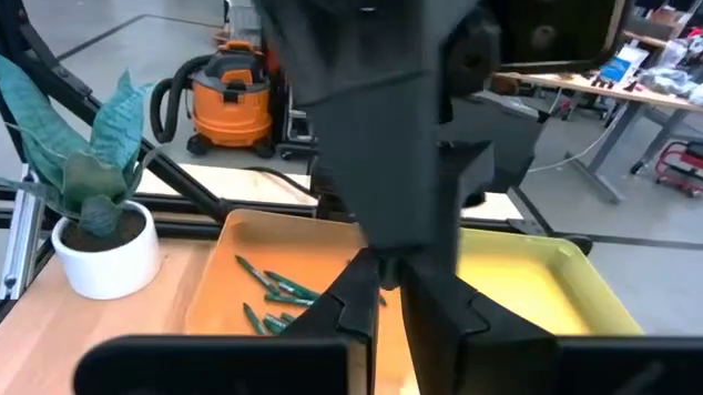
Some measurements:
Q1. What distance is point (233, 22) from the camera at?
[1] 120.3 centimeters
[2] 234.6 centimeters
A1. [2] 234.6 centimeters

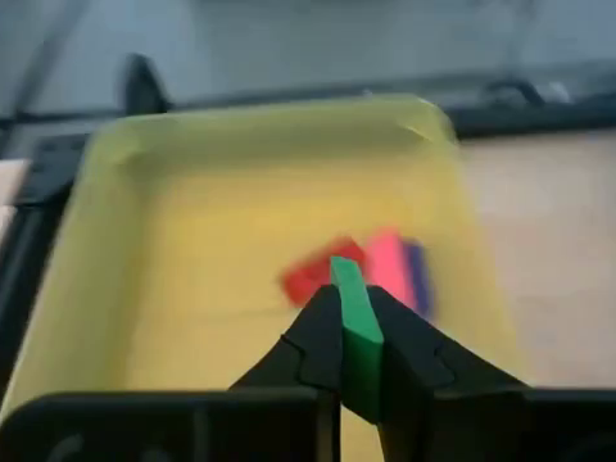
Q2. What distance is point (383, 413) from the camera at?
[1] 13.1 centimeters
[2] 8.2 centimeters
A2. [2] 8.2 centimeters

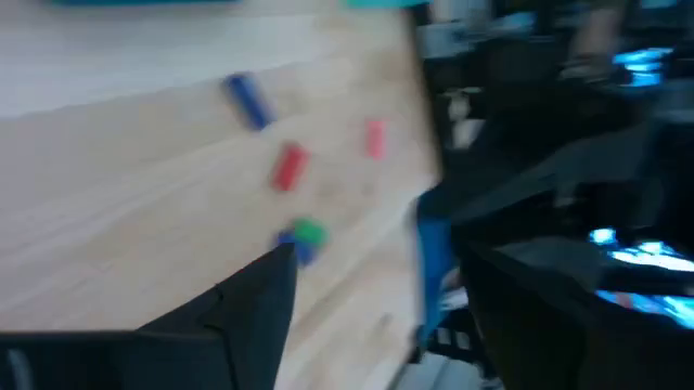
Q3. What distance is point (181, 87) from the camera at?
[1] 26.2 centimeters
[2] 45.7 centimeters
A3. [1] 26.2 centimeters

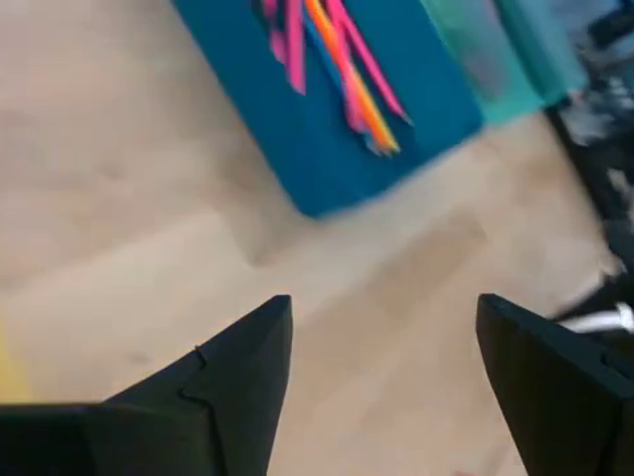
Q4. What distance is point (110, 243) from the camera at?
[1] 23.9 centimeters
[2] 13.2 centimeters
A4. [1] 23.9 centimeters

